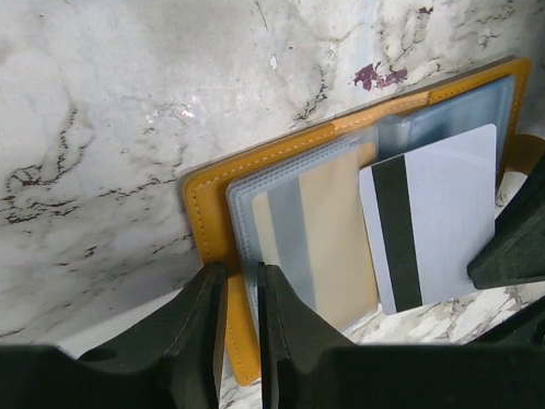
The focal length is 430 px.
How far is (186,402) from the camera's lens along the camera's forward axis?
0.068 m

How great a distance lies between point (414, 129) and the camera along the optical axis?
6.36 inches

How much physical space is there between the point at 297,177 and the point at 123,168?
2.24 inches

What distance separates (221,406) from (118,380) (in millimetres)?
170

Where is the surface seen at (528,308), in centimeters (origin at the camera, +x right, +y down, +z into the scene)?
(21.5, 8.8, 36.1)

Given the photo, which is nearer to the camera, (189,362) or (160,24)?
(189,362)

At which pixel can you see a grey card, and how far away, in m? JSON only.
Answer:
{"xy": [444, 203], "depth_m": 0.178}

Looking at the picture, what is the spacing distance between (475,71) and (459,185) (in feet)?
0.163

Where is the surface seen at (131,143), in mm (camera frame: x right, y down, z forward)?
(-40, -17, 120)

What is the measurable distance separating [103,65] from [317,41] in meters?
0.066

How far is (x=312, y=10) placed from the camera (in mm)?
132

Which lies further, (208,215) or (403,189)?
(403,189)

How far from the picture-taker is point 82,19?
0.101 meters

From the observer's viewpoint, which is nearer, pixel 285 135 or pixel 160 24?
pixel 160 24

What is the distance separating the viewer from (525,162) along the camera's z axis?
21.6 centimetres

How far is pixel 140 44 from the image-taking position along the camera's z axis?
110 mm

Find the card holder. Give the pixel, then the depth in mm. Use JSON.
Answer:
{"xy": [206, 215], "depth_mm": 138}

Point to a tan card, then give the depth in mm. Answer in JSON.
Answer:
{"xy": [335, 236], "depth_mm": 168}

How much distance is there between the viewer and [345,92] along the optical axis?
152mm

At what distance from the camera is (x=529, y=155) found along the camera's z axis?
0.704ft
